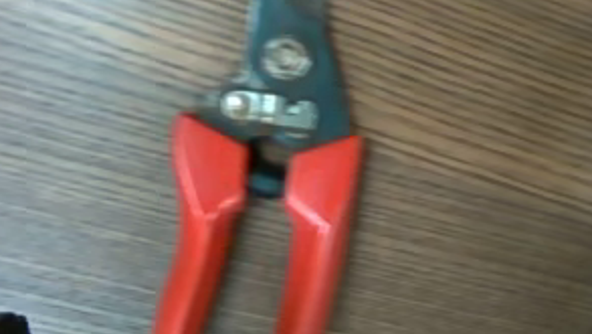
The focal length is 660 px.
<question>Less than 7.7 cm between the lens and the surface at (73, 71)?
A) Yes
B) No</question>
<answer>B) No</answer>
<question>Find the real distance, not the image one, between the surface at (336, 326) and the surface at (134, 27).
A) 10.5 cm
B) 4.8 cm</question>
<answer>A) 10.5 cm</answer>
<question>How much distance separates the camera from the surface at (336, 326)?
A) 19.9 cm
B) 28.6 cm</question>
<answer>A) 19.9 cm</answer>
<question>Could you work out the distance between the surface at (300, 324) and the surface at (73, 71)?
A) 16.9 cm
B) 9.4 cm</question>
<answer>B) 9.4 cm</answer>
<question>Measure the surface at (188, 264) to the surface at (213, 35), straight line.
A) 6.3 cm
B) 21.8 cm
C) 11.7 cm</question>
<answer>A) 6.3 cm</answer>
